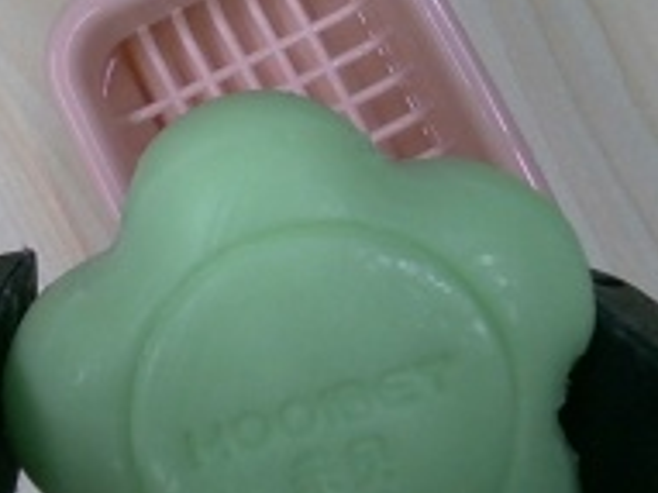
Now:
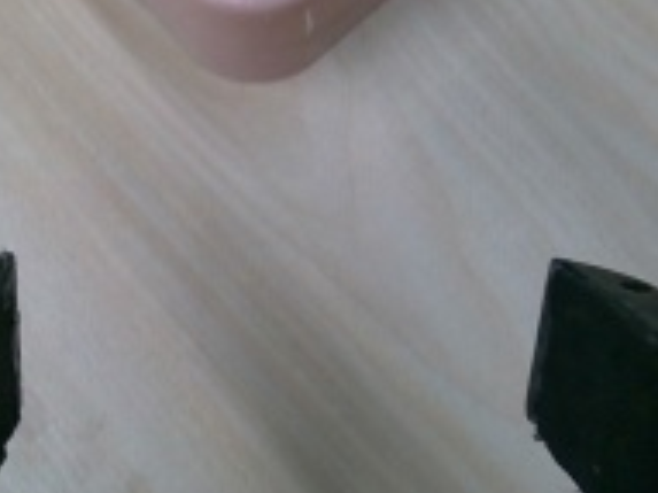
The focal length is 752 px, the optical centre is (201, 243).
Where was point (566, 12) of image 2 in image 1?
hidden
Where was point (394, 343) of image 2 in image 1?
out of view
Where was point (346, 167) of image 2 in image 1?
out of view
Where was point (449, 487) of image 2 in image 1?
out of view
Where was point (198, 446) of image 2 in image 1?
out of view
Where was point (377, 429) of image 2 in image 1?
out of view
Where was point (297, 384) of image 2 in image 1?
out of view
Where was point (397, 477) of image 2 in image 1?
out of view
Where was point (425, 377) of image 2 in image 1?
out of view
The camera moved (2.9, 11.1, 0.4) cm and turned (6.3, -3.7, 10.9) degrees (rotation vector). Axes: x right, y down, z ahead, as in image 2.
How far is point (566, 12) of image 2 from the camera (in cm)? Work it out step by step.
Match in image 1: hidden, so can't triangulate
Estimated depth ≈ 17.0 cm
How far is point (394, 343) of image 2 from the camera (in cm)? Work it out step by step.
Match in image 1: out of view, so can't triangulate
Estimated depth ≈ 16.3 cm
